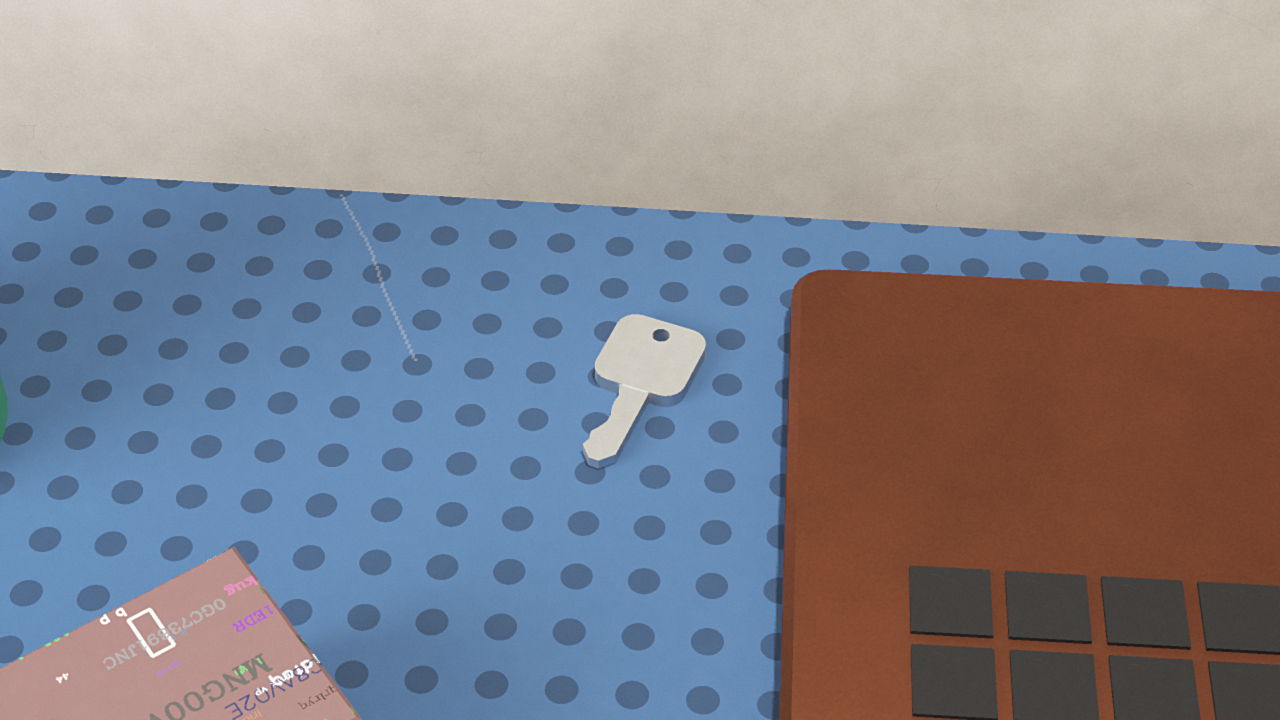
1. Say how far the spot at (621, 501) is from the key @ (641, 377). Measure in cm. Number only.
3.3
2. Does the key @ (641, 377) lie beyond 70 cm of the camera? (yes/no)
no
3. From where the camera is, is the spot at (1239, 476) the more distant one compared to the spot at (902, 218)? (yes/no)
no
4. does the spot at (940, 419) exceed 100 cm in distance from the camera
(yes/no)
no
